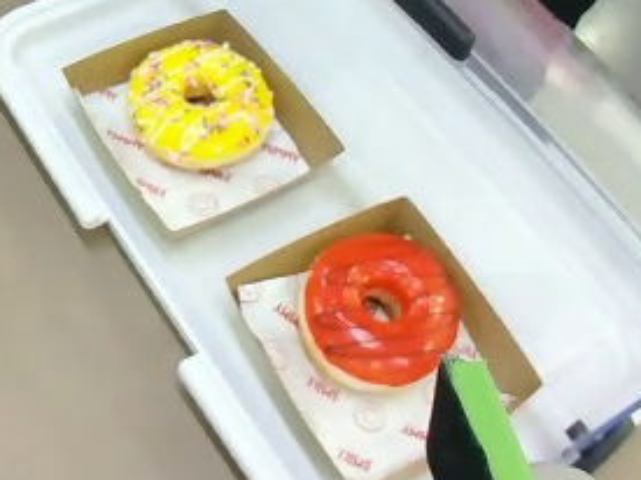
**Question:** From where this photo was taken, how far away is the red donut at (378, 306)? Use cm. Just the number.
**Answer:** 49.4

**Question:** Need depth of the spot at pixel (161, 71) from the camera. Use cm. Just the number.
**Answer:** 52.8

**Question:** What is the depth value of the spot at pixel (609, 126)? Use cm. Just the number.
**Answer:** 37.4

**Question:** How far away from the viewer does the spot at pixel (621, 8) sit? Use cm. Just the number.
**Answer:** 215.4

